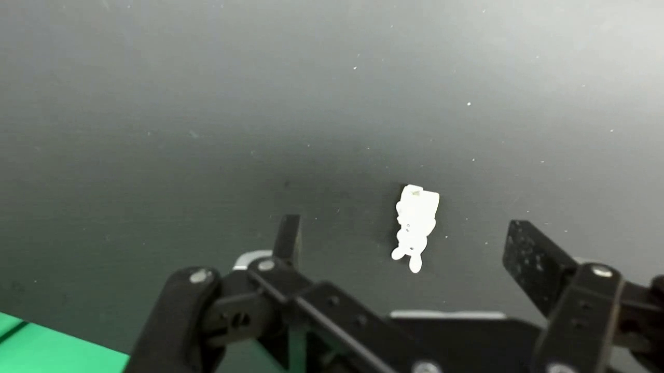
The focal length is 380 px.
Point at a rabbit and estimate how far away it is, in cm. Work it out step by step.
Pixel: (417, 214)
Edges: (409, 256), (420, 186)
Size in the image = √((420 - 409)² + (256 - 186)²) = 71 px
Physical size ≈ 8.1 cm
Depth = focal length · physical size / size in the image = 380 · 8.1 / 71 = 43.4 cm
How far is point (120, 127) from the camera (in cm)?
43.2
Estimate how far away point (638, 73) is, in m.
0.366
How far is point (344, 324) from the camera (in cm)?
8.4
